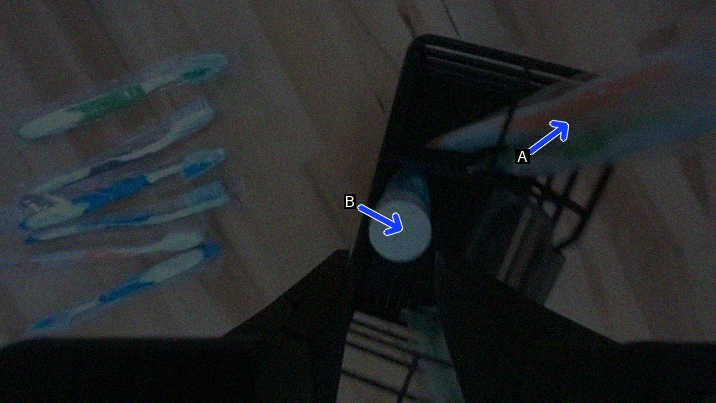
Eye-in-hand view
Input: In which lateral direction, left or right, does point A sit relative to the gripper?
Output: right
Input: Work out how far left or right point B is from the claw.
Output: right: 0.4 centimetres
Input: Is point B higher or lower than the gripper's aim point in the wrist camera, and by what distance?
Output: up: 0.1 centimetres
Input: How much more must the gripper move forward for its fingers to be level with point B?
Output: 2.3 centimetres
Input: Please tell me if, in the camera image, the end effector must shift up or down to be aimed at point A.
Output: up
